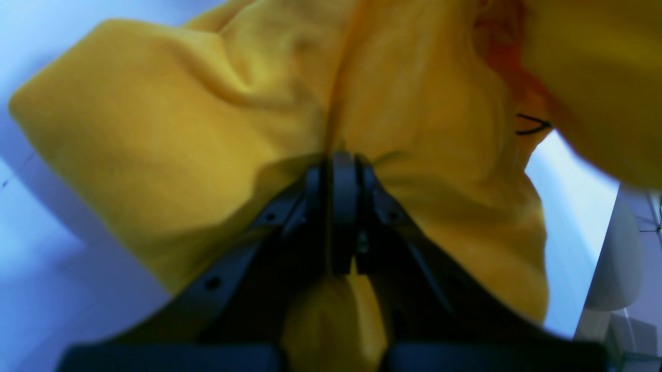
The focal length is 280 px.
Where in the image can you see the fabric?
(217, 119)

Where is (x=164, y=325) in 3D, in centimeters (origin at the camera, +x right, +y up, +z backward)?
(-3.2, -2.5, -5.1)

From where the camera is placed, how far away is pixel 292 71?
0.378 feet

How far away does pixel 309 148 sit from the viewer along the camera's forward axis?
11.7 cm

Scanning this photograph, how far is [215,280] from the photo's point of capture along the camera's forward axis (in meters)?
0.064

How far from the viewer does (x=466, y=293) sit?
6.0 centimetres

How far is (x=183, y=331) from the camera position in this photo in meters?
0.050

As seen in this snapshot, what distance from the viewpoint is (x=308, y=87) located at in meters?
0.117

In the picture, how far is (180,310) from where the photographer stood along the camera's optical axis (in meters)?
0.055

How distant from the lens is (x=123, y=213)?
0.294ft
